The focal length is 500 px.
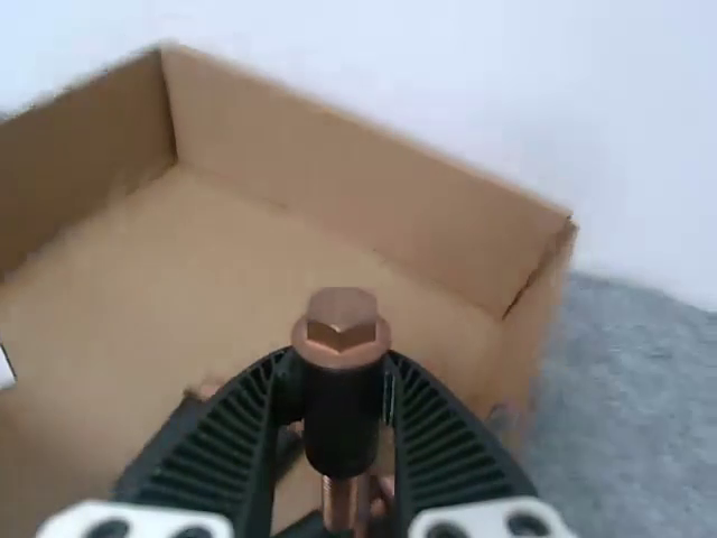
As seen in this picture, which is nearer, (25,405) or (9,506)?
(9,506)

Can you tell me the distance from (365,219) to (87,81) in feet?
0.40

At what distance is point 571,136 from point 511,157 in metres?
0.03

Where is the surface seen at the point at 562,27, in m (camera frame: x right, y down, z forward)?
(0.071, -0.089, 0.187)

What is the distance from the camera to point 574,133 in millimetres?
216

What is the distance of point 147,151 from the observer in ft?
0.78

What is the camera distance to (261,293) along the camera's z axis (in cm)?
22.1

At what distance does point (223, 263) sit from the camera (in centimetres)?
22.7

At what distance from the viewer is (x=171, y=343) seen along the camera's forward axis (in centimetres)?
19.9

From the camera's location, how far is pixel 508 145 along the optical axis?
227 mm

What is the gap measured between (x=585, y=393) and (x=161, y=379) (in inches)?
6.91

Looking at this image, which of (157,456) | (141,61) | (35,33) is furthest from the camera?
(35,33)

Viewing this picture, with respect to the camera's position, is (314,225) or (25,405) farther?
(314,225)

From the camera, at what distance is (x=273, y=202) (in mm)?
250

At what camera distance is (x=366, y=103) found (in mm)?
226

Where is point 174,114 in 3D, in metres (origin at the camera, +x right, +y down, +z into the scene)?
(-0.091, -0.072, 0.237)

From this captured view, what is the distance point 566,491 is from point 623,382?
2.52 inches

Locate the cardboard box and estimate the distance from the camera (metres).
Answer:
[370, 202], 0.223 metres
